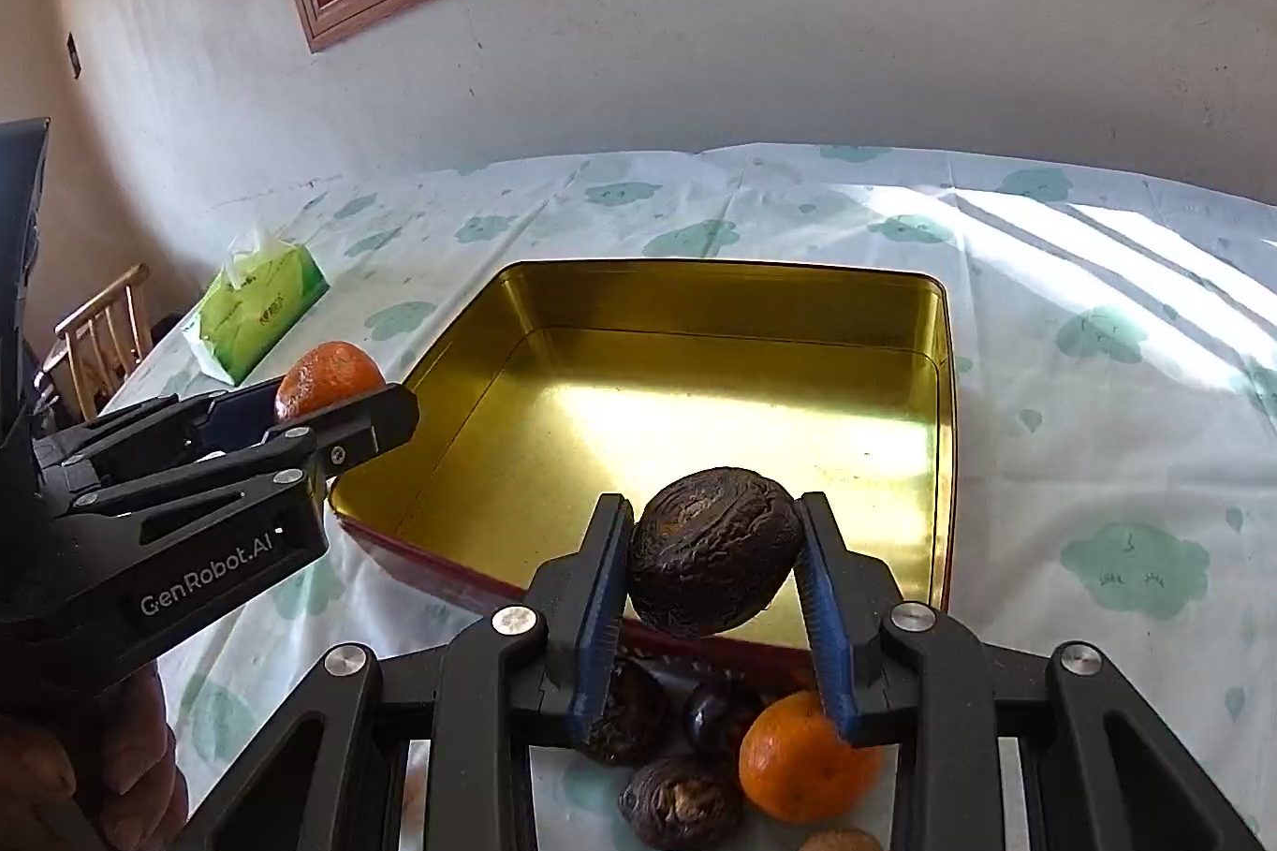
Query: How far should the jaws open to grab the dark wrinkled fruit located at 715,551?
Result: ~3.1 cm.
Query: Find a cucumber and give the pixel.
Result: No cucumber in view, so I can't say.
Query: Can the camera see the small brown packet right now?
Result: No.
